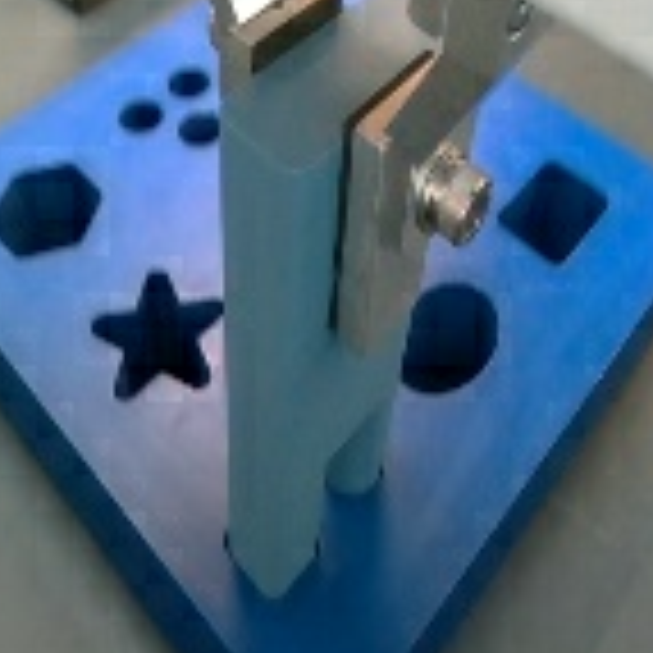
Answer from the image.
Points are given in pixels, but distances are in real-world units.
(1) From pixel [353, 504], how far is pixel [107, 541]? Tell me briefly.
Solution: I get 8.8 cm.
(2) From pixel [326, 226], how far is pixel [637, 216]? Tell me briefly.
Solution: I get 20.9 cm.
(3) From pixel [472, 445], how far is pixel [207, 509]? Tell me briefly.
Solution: I get 8.5 cm.
